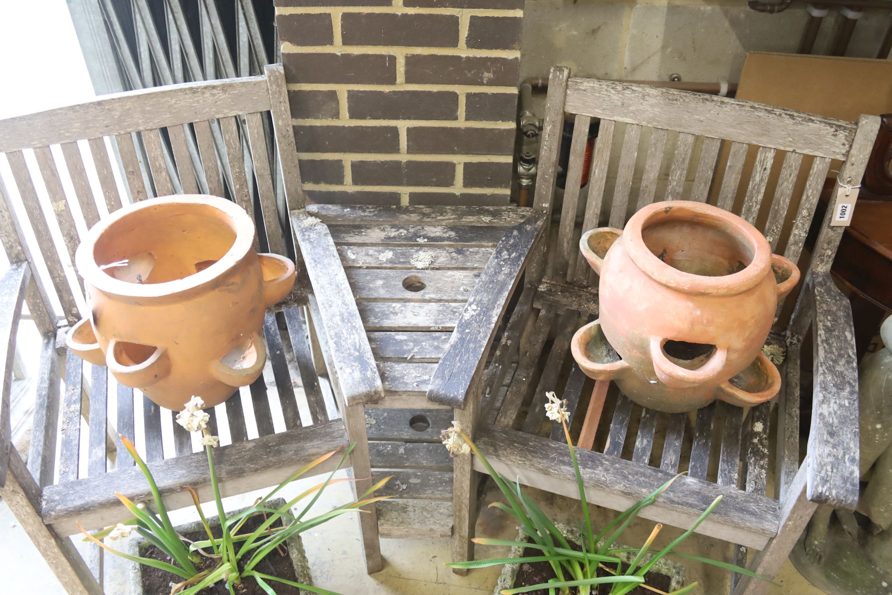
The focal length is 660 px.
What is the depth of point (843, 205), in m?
1.55
